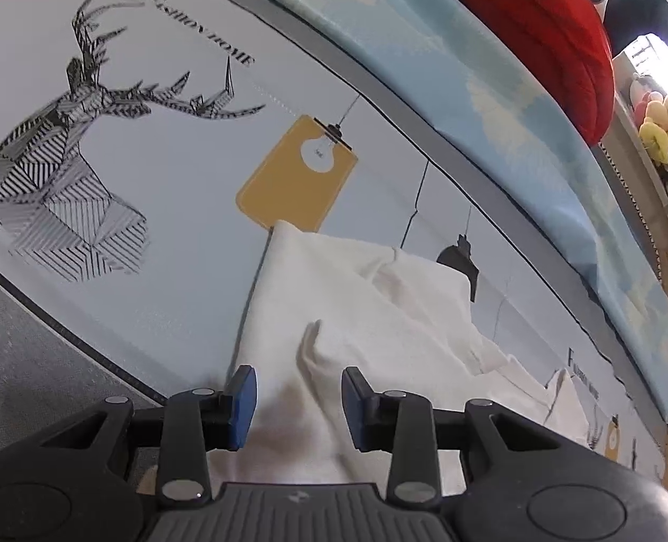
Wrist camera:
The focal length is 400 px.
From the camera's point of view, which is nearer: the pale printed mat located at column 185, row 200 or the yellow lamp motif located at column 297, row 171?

the pale printed mat

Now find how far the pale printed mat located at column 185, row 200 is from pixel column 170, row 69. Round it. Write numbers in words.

twelve centimetres

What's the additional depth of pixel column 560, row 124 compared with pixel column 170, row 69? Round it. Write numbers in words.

twenty-eight centimetres

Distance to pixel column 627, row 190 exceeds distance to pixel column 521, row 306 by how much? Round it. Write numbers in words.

sixty-three centimetres

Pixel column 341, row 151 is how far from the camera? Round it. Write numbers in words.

thirty-two centimetres

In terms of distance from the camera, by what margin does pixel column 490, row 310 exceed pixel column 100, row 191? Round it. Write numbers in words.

seventeen centimetres

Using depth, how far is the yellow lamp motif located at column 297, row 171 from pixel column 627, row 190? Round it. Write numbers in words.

one hundred twenty-seven centimetres

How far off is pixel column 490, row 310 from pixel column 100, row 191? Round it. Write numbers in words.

thirty-four centimetres

